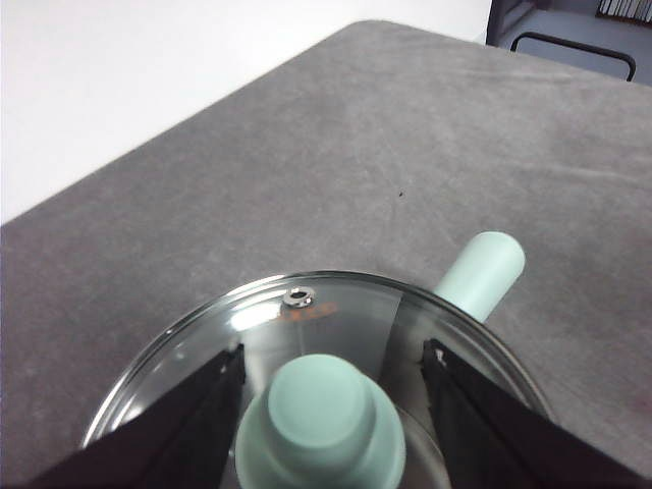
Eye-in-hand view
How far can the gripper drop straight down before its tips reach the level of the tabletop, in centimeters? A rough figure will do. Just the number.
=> 19
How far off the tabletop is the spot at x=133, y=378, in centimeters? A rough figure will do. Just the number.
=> 15
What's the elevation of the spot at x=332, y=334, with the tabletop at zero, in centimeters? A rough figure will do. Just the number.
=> 12
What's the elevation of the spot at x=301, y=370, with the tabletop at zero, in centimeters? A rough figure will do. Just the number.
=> 19
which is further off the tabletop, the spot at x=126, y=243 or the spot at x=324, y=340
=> spot at x=324, y=340
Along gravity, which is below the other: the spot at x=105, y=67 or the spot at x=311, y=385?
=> spot at x=105, y=67
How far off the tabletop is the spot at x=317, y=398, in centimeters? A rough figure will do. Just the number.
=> 19
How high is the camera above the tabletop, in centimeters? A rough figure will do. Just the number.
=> 30
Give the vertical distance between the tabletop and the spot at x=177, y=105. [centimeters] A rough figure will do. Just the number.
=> 2
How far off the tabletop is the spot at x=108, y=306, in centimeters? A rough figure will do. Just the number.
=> 0
